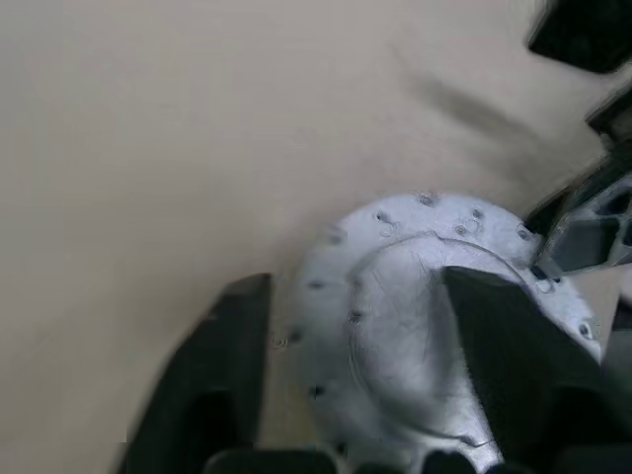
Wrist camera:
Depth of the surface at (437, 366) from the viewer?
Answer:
9.9 centimeters
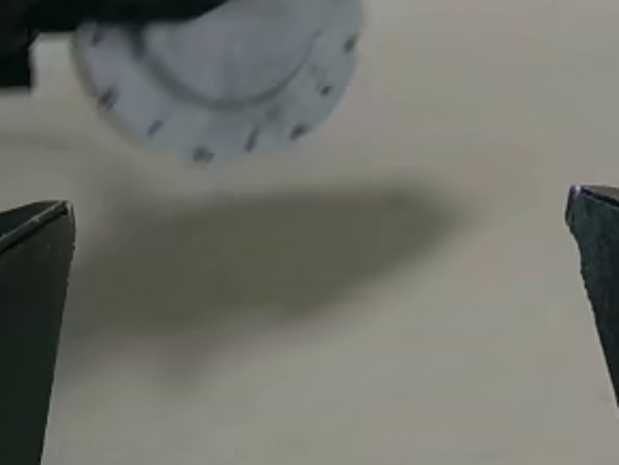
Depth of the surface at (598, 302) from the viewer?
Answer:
10.1 centimeters
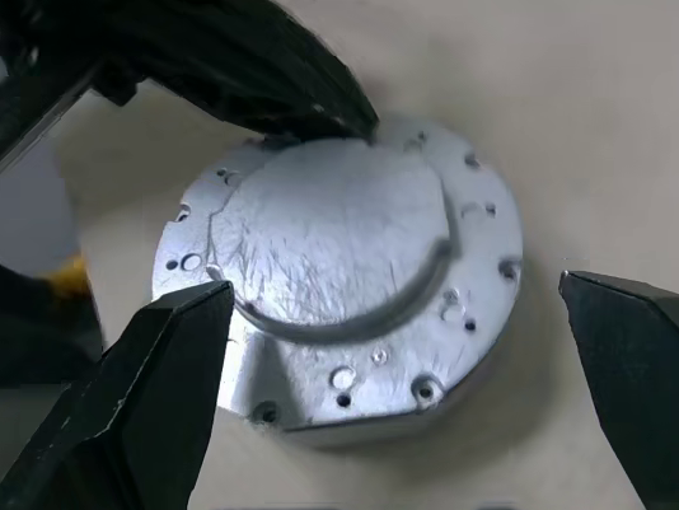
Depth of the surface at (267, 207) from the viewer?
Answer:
12.5 centimeters
